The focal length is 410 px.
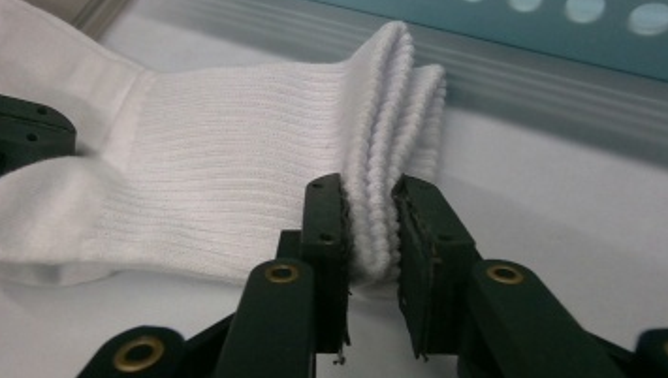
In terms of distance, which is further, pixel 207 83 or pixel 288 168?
pixel 207 83

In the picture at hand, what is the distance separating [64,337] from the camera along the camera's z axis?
4.82 inches

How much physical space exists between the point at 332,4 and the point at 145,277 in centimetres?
11.6

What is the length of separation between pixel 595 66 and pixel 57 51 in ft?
0.66

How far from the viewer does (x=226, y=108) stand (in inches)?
4.69

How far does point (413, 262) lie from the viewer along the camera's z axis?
7.7cm

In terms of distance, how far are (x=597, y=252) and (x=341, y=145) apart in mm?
69

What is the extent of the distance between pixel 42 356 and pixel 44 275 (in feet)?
0.08

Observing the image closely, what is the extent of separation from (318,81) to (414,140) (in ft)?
0.11

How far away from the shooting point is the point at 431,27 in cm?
13.9

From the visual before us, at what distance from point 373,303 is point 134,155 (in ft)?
0.27

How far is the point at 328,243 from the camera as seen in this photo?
69mm

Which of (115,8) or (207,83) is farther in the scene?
(115,8)

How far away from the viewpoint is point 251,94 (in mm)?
119

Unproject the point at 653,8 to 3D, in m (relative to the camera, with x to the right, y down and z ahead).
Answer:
(0.076, -0.043, 0.097)

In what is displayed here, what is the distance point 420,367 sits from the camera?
9.9 centimetres

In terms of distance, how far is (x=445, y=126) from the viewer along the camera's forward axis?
0.12 meters

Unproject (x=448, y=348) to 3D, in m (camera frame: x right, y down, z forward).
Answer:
(0.020, 0.028, 0.073)

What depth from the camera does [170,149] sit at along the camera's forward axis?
0.384 feet

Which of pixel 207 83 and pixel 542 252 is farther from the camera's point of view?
pixel 207 83

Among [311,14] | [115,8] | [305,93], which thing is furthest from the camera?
[115,8]

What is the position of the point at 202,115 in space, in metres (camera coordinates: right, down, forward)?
(-0.039, -0.022, 0.121)

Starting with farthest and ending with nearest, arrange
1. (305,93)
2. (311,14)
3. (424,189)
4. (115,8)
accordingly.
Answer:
(115,8)
(311,14)
(305,93)
(424,189)
